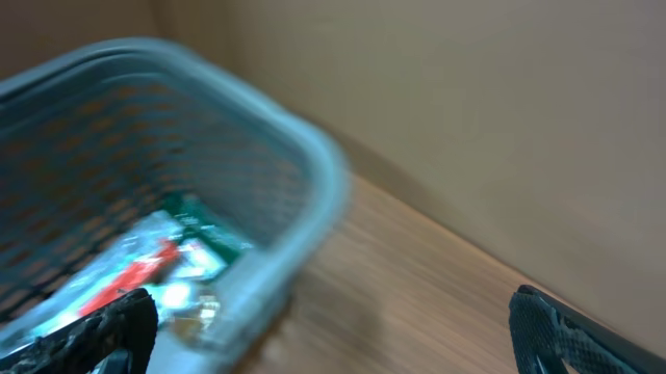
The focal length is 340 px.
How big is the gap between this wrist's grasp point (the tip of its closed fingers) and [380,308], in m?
0.433

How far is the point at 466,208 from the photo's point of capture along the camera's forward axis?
525 mm

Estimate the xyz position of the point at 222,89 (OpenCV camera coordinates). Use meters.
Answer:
(-0.107, -0.093, 0.321)

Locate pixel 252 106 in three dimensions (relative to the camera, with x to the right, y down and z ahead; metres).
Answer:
(-0.075, -0.075, 0.310)

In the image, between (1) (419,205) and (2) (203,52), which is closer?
(1) (419,205)

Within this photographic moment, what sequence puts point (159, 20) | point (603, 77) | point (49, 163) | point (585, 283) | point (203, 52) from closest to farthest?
1. point (603, 77)
2. point (49, 163)
3. point (585, 283)
4. point (159, 20)
5. point (203, 52)

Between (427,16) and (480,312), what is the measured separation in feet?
1.375

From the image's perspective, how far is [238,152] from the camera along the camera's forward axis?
35.9cm

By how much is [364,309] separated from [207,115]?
1.118 feet

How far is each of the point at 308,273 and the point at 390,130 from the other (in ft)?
0.827

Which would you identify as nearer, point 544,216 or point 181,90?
point 181,90

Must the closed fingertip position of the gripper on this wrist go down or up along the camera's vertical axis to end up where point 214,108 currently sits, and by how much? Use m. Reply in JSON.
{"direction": "up", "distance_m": 0.113}

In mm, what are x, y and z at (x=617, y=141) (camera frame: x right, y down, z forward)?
(289, -47, 341)

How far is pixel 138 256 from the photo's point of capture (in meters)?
0.445

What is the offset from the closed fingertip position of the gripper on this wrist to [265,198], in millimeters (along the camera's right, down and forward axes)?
(-75, -21, 281)

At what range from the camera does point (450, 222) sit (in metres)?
0.570

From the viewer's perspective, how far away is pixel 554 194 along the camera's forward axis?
0.421 metres

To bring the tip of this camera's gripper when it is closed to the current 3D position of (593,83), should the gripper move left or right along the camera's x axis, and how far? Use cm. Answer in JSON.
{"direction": "right", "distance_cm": 25.0}

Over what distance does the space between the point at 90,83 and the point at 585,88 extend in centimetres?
48.8

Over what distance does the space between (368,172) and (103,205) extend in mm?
400

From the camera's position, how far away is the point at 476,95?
398mm

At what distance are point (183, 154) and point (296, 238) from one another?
280mm

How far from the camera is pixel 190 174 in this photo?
1.552ft

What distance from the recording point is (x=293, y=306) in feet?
1.596

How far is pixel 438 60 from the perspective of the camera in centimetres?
39.9

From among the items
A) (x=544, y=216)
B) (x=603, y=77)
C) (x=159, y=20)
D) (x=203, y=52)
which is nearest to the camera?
(x=603, y=77)
